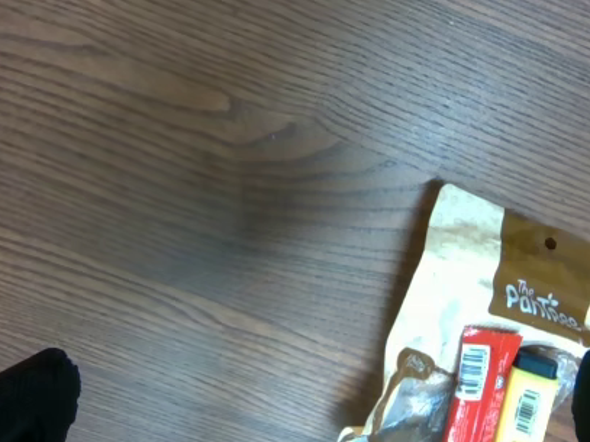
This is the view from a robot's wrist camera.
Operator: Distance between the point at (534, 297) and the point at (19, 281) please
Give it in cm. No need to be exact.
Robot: 31
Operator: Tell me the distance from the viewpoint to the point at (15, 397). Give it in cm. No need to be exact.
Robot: 8
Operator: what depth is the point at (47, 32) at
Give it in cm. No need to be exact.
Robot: 27
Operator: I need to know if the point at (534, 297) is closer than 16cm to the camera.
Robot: no
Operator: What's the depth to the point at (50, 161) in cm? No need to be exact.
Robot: 29
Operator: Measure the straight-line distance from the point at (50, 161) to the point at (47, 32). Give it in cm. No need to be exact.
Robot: 7
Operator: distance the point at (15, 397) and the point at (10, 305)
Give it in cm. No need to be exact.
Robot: 27
